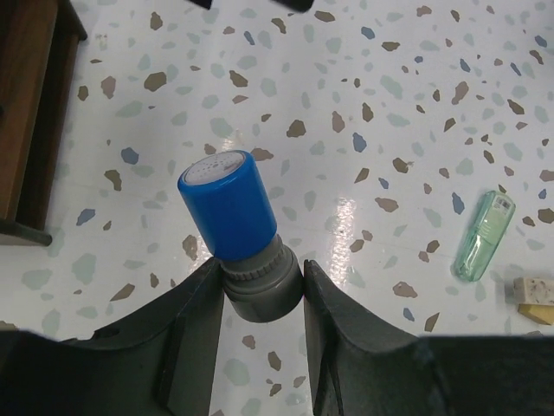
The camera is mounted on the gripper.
range to pixel (44,171): 24.8 centimetres.
farther-by pixel (334,111) vs pixel (82,214): 5.2 centimetres.
farther object (pixel (435,113) | pixel (59,154)): Pixel (435,113).
lens-to-pixel (167,386) distance: 6.9 centimetres.
pixel (477,77) distance from lens: 33.7 centimetres.
